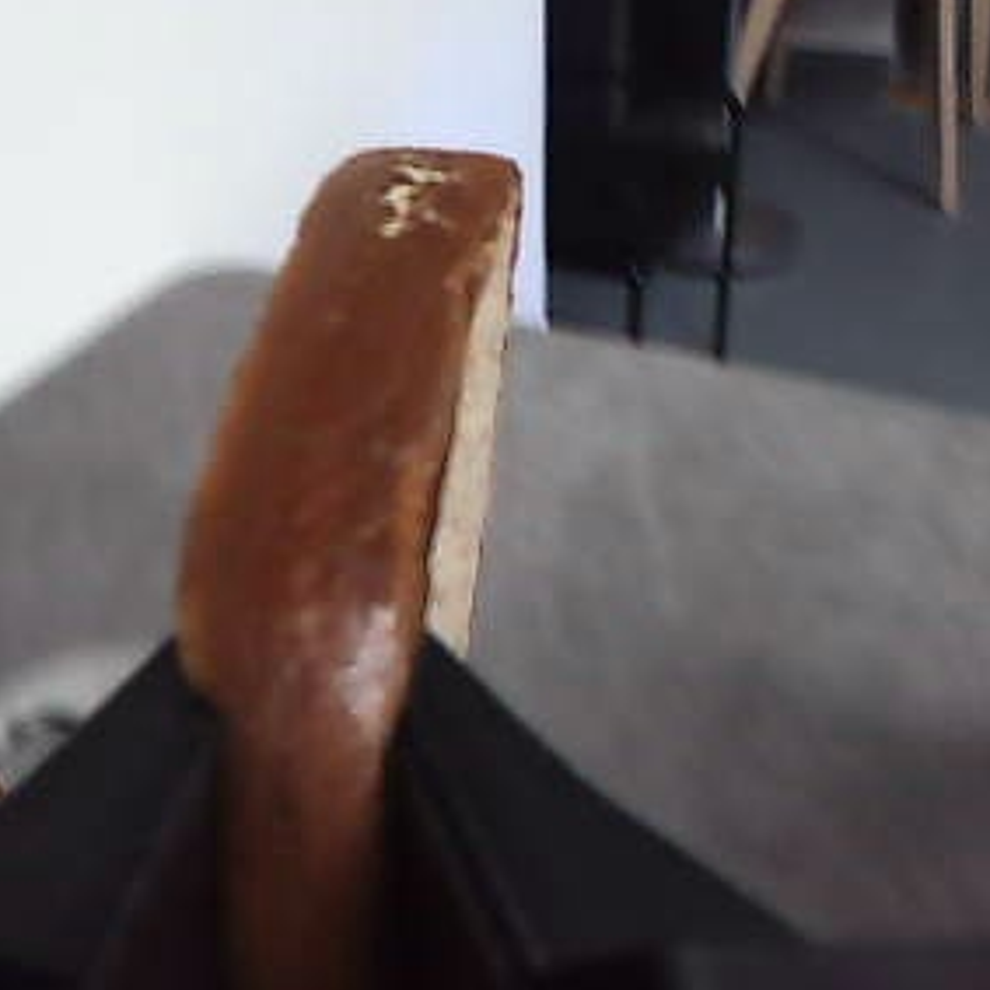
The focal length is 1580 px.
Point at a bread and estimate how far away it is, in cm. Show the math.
Location: (348, 481)
Opposite edges: (179, 629), (411, 663)
Span in the image = sqrt((411 - 179)^2 + (663 - 629)^2) = 234 px
True span: about 1.6 cm
Distance = focal length * true span / span in the image = 1580 * 1.6 / 234 = 10.8 cm
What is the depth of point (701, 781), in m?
0.68
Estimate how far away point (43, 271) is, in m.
1.04
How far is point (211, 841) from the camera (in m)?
0.11
